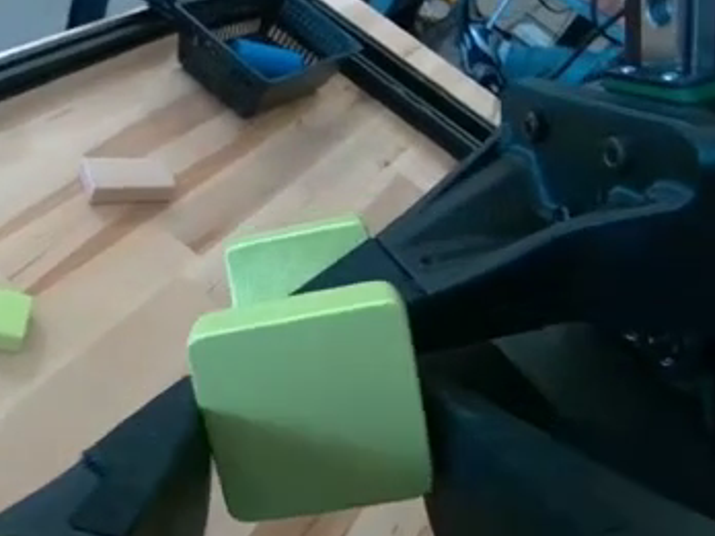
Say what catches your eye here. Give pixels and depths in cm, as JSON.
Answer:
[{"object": "green block", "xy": [313, 397], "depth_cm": 9.4}]

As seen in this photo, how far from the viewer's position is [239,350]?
0.302ft

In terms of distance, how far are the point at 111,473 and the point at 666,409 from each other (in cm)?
10.6

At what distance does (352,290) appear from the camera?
9.8 cm

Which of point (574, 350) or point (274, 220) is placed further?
point (274, 220)

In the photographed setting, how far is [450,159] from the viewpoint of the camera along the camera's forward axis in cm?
70.2

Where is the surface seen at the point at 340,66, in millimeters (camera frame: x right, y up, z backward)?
(-20, 195, -658)

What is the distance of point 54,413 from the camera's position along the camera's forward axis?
32.8 cm

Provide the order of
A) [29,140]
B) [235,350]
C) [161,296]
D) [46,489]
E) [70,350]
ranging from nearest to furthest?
[46,489] → [235,350] → [70,350] → [161,296] → [29,140]

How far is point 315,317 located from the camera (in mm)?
92

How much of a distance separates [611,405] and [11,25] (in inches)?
87.86

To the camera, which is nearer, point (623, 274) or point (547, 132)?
point (623, 274)

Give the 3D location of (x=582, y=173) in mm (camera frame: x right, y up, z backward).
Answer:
(44, 19, -140)

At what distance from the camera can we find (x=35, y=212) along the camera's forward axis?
0.405 meters

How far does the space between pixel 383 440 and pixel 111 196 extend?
0.392m

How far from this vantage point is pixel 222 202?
49.6 cm

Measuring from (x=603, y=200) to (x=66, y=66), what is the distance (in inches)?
18.96

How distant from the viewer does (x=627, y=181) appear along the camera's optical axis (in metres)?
0.131
